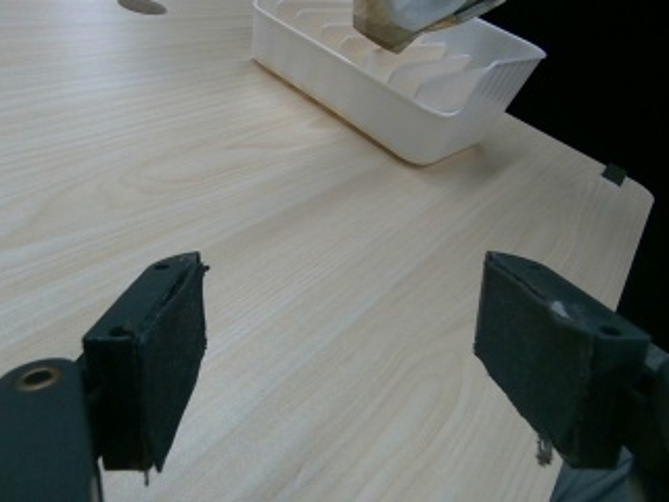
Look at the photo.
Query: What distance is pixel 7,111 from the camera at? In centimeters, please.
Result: 27.0cm
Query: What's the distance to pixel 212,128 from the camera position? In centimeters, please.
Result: 32.7cm
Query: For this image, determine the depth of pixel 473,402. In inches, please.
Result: 8.5in
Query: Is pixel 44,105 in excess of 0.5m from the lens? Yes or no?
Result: no
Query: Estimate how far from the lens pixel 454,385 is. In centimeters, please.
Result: 22.0cm
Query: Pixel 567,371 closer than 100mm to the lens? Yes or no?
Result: yes
